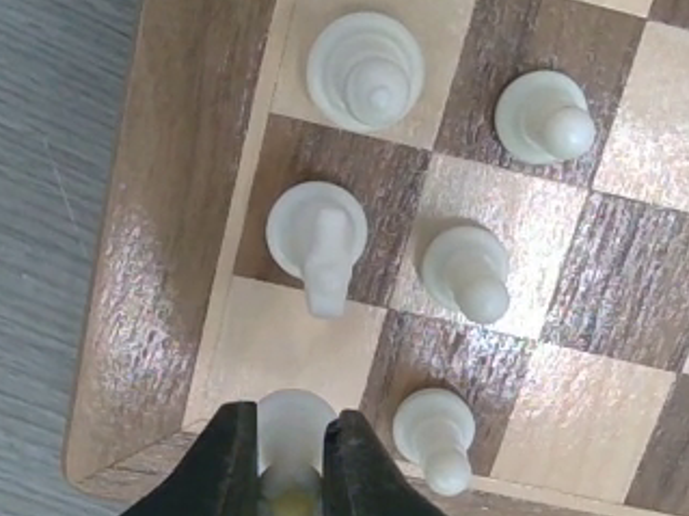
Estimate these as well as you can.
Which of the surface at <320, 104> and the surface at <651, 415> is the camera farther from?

surface at <651, 415>

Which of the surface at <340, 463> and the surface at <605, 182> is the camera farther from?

surface at <605, 182>

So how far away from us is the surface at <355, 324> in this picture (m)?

0.178

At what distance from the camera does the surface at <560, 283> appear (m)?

0.178

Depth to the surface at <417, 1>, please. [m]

0.162

